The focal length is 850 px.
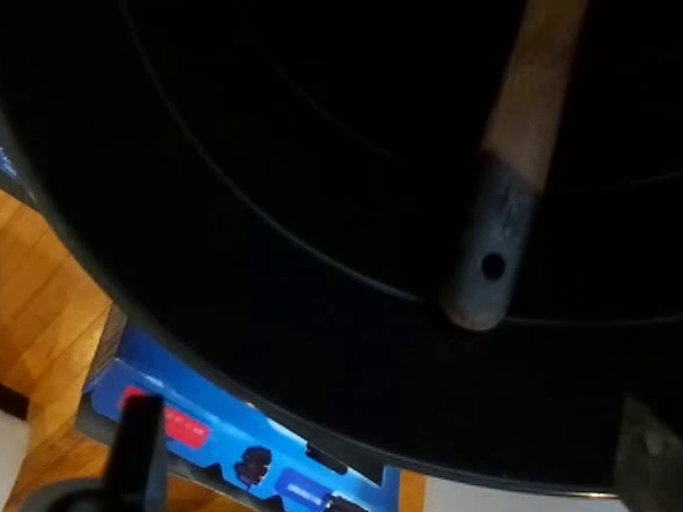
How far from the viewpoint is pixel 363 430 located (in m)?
0.247

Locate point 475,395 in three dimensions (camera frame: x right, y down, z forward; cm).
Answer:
(4.1, 4.3, 26.5)

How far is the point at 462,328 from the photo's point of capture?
0.282 meters

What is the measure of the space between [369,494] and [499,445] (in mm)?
270

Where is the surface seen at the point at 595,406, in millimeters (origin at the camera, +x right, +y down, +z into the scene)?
(75, 45, 261)

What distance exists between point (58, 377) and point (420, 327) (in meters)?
1.737

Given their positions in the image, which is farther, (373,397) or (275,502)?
(275,502)

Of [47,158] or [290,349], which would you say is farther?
[290,349]

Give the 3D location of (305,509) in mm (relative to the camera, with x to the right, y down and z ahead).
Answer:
(-21, 149, 490)

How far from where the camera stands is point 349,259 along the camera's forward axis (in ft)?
0.925

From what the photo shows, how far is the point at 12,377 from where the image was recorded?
187.2cm

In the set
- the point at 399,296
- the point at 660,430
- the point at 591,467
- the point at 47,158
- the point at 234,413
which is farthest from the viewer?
the point at 234,413

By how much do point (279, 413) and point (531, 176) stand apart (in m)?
0.118

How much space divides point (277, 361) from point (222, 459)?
0.756 feet

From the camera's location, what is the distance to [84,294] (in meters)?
1.689

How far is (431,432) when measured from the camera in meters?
0.253

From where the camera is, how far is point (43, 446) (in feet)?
6.689

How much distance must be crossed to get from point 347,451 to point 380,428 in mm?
12

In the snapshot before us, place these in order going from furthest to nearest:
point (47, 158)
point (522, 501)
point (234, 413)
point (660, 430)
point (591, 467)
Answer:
point (522, 501), point (234, 413), point (591, 467), point (47, 158), point (660, 430)

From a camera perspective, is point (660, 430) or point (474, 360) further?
point (474, 360)

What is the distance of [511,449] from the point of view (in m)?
0.253

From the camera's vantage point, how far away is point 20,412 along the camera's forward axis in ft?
6.348

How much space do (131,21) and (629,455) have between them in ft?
0.553
